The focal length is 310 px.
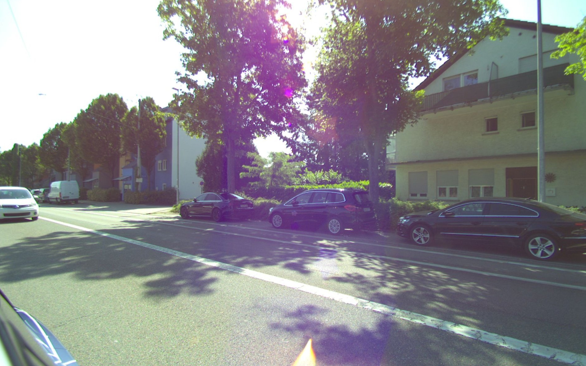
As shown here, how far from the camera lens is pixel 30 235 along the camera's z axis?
31.4ft

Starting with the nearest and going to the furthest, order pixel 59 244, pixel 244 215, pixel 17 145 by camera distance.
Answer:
1. pixel 59 244
2. pixel 244 215
3. pixel 17 145

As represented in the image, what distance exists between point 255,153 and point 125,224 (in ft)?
47.7

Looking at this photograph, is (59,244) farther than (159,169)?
No

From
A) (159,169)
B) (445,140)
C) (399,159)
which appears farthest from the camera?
(159,169)

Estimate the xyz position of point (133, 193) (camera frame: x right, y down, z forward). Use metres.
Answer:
(-16.58, 1.07, 31.91)

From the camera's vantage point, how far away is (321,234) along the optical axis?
11091 millimetres

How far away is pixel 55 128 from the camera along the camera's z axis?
52665mm

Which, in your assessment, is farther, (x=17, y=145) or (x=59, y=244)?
(x=17, y=145)

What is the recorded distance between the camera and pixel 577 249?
676cm

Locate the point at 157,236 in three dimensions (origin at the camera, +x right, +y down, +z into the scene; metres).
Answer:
(-4.21, 1.61, 9.57)

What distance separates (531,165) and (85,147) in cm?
4238

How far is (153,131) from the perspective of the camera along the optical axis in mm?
31356

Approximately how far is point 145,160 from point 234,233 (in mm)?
26194

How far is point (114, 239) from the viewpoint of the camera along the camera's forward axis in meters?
8.83

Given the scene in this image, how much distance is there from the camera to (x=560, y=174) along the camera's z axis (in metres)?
14.5

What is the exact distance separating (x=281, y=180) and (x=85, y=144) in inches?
1058

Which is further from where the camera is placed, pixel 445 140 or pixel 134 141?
pixel 134 141

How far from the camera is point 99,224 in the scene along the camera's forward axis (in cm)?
1332

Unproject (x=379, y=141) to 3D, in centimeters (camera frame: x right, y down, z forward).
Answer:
(360, -170, 1293)

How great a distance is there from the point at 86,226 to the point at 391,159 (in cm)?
1891

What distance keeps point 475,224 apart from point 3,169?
94622 mm

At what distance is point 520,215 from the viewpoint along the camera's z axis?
295 inches
